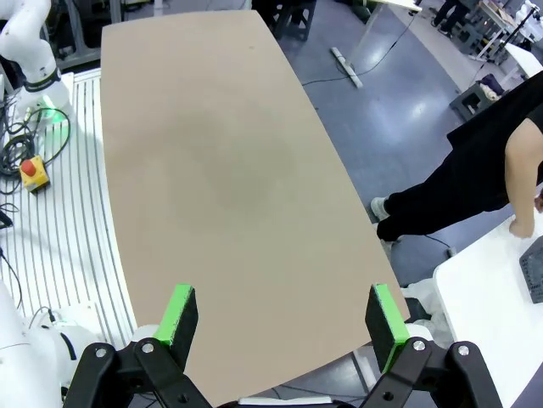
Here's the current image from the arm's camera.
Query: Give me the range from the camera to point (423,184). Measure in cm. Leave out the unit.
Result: 127.5
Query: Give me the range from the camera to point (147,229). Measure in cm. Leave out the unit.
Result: 62.3
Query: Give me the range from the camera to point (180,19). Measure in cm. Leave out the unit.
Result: 92.6
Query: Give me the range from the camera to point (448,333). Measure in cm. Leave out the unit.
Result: 109.8
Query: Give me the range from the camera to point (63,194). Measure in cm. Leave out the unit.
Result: 73.5
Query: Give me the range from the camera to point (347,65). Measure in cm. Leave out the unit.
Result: 236.5
